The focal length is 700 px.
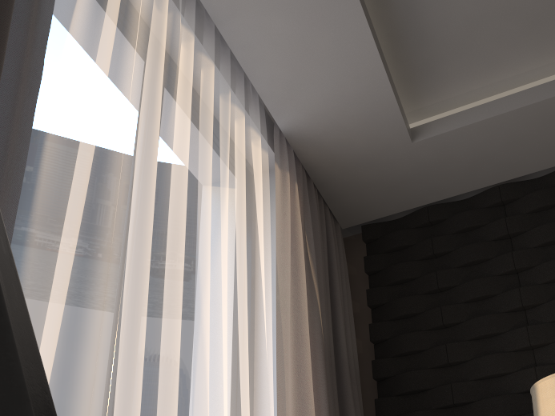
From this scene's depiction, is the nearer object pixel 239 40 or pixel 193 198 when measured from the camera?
pixel 193 198

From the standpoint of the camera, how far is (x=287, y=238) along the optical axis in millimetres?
2993

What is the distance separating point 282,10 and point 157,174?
2.97ft

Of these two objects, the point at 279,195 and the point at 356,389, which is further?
the point at 356,389

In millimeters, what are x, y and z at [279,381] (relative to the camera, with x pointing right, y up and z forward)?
(6, -646, 2621)

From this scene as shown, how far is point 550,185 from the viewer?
3468 mm

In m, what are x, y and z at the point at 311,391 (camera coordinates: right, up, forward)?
(0.13, -0.72, 2.75)

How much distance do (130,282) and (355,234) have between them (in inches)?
94.0

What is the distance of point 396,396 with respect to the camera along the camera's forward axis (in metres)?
3.37

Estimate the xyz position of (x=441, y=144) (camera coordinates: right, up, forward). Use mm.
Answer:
(786, 306, 3321)

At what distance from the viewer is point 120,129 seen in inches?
75.3

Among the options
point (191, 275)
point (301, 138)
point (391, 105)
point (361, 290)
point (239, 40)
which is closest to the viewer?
point (191, 275)

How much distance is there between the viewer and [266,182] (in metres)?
3.02

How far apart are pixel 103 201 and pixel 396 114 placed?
67.4 inches

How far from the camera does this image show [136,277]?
180cm

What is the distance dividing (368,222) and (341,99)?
1143 mm

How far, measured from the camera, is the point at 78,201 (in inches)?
64.3

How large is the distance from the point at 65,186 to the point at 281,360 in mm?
1306

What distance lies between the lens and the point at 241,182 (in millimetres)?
2683

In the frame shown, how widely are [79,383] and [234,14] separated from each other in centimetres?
160

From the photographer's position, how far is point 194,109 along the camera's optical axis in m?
2.47

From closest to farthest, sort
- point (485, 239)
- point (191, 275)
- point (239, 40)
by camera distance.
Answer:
point (191, 275) < point (239, 40) < point (485, 239)

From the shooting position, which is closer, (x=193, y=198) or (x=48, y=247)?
(x=48, y=247)
